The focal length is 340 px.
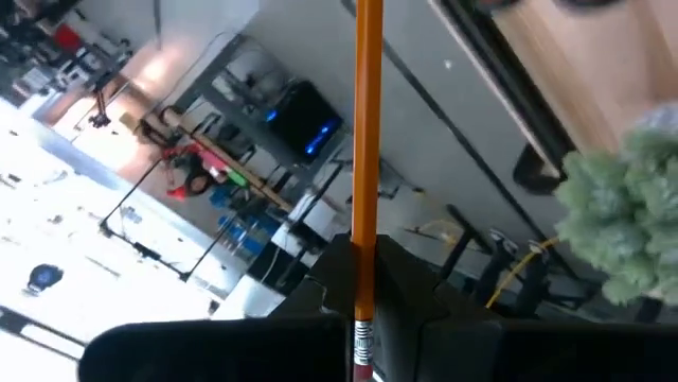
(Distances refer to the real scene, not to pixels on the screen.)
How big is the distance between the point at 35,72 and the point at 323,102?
2.809 meters

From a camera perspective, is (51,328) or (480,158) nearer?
(480,158)

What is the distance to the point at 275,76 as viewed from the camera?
2.790 m

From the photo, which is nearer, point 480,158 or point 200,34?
point 480,158

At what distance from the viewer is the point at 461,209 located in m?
2.877

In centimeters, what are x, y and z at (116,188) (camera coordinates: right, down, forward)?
(-229.4, -6.0, 346.6)

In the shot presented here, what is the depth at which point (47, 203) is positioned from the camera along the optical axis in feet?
10.783

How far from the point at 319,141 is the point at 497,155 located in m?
1.377

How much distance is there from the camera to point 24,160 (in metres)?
3.251

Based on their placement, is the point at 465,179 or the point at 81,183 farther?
the point at 81,183

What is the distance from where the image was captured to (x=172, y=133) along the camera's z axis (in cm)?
306.1

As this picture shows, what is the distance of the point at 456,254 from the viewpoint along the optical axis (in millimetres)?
3102

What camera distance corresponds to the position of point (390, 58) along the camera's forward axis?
1.813m

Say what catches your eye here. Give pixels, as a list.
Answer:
- thin orange pencil (369,149)

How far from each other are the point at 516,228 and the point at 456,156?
828 millimetres

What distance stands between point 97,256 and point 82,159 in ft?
3.212

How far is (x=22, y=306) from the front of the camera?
312.6 centimetres

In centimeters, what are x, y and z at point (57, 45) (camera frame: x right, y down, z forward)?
(-270.3, -142.0, 323.7)
